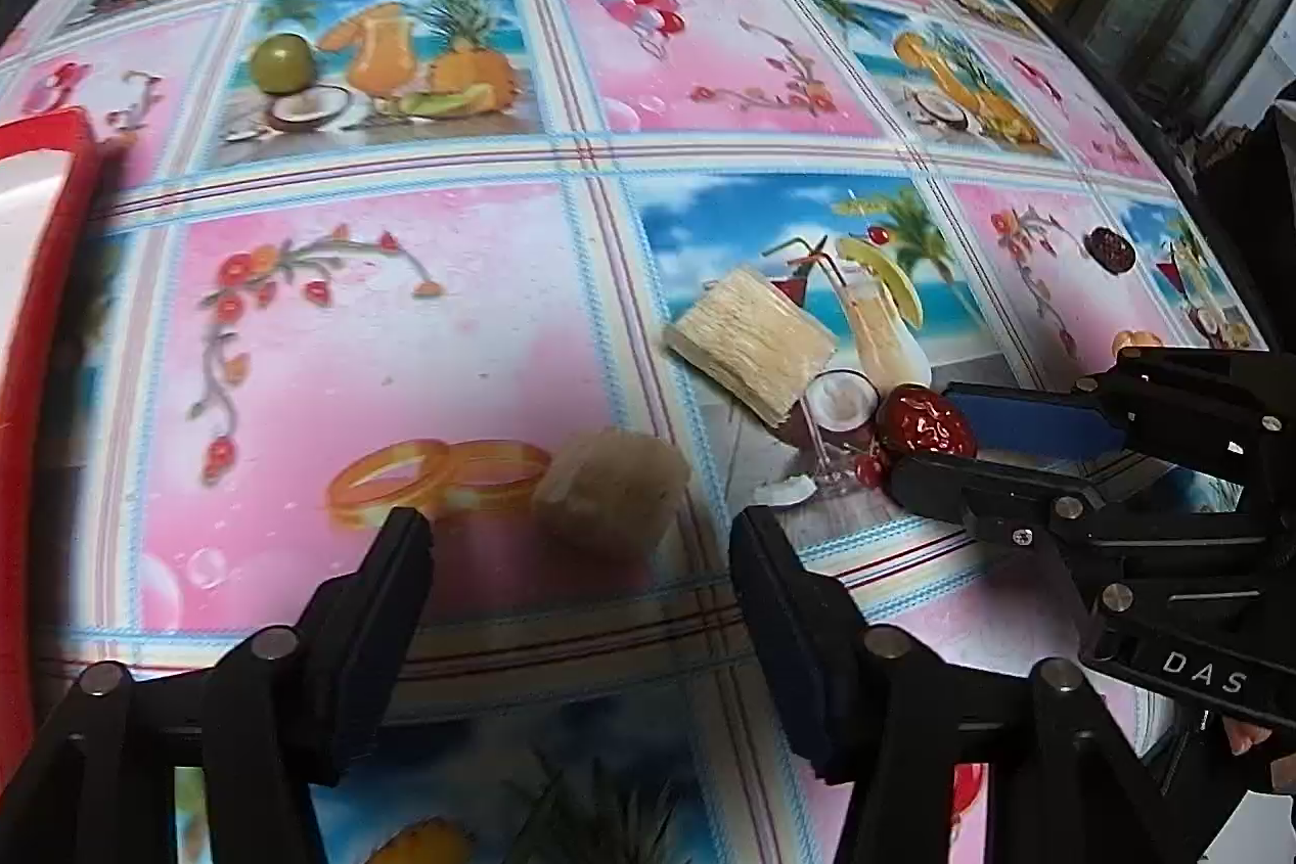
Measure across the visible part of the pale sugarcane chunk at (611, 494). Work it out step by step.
True span: about 3.0 cm
Opposite edges: (539, 479), (679, 509)
Span in pixels = sqrt((679 - 539)^2 + (509 - 479)^2) = 143 px
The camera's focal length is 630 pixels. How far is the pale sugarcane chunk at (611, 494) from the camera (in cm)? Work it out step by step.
Distance from the camera = focal length * true span / span in pixels = 630 * 3.0 / 143 = 13.2 cm
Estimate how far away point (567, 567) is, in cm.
13.8
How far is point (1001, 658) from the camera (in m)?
0.13
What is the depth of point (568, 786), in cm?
11.2
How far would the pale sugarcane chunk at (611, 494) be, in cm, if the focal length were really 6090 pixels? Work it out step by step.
Distance from the camera = focal length * true span / span in pixels = 6090 * 3.0 / 143 = 127.8 cm
